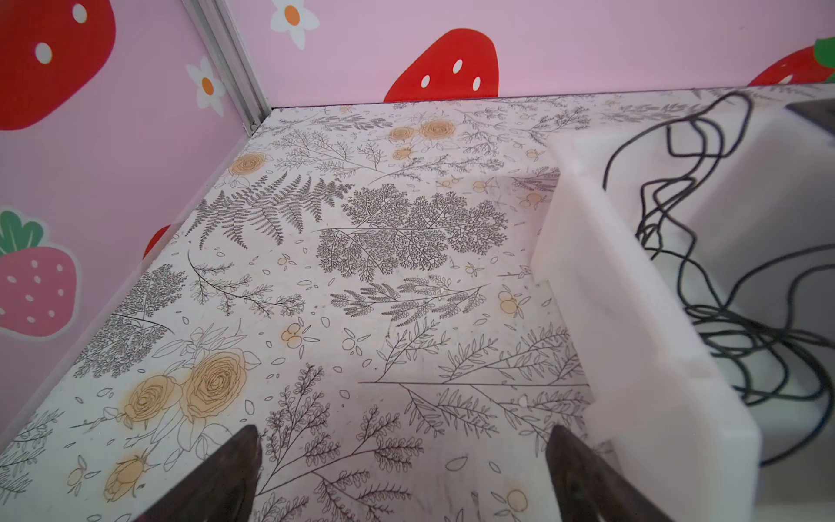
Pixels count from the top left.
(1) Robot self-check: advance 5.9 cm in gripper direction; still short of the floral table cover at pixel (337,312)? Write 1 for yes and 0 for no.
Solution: 1
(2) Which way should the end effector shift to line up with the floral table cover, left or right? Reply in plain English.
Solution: Left, no doubt.
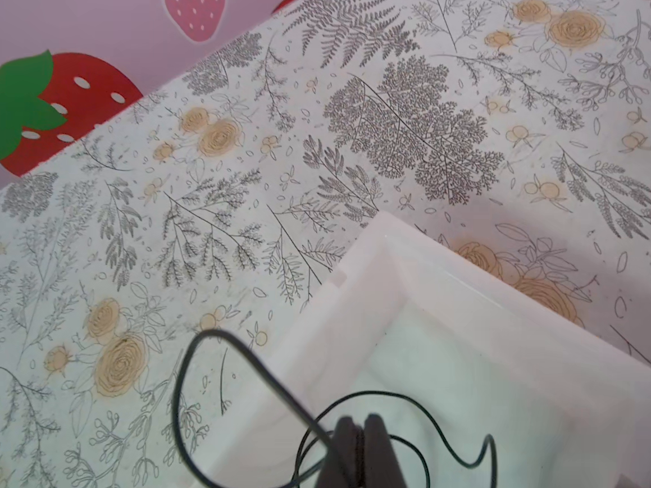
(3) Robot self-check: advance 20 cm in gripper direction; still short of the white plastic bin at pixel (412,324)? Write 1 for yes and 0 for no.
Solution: 0
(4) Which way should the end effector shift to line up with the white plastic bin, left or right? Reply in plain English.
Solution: Right, no doubt.
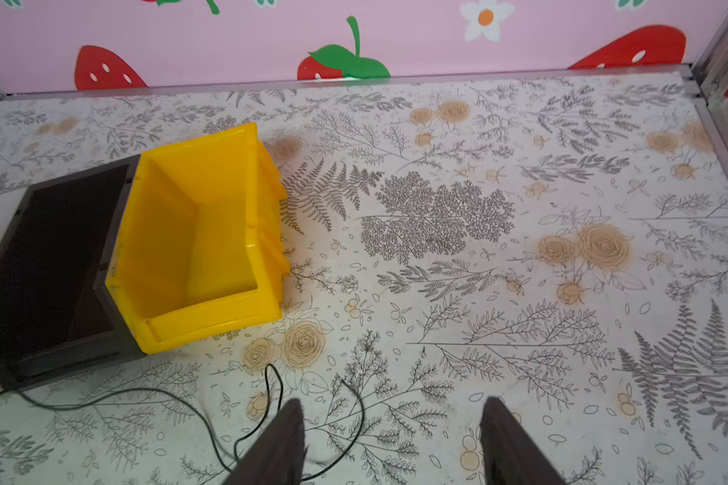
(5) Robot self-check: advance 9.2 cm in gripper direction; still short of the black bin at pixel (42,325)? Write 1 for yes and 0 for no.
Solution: 1
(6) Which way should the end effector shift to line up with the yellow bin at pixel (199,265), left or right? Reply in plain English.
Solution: Left, no doubt.
